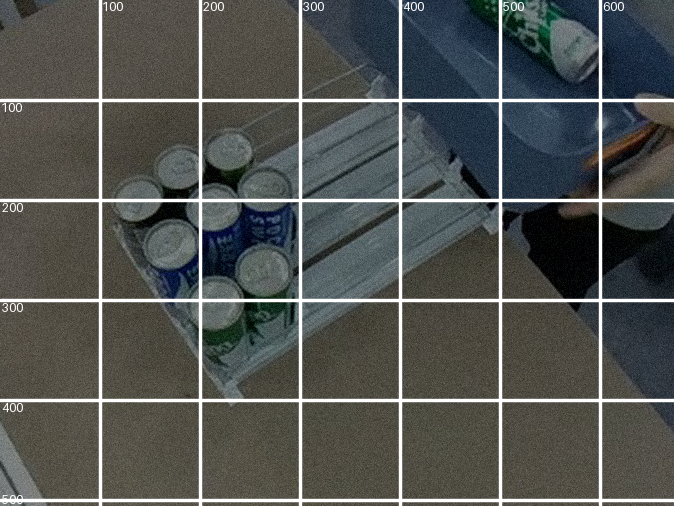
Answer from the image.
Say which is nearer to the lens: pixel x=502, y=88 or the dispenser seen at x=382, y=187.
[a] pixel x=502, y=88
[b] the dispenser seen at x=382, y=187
a
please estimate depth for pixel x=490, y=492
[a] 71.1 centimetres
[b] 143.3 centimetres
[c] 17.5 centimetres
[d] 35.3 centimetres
a
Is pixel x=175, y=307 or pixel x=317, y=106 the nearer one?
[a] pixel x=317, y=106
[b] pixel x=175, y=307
b
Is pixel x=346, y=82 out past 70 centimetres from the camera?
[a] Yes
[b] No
a
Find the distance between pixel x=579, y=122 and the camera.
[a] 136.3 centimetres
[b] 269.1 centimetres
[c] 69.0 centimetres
c
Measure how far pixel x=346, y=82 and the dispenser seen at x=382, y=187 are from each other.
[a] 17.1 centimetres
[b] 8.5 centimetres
a
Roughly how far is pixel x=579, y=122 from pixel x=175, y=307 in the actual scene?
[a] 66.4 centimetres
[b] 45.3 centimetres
b
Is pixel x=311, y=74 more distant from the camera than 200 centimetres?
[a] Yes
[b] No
b
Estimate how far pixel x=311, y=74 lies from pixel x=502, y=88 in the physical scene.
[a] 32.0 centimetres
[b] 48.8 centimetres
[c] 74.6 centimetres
a
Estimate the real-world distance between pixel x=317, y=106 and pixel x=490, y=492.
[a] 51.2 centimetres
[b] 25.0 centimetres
a
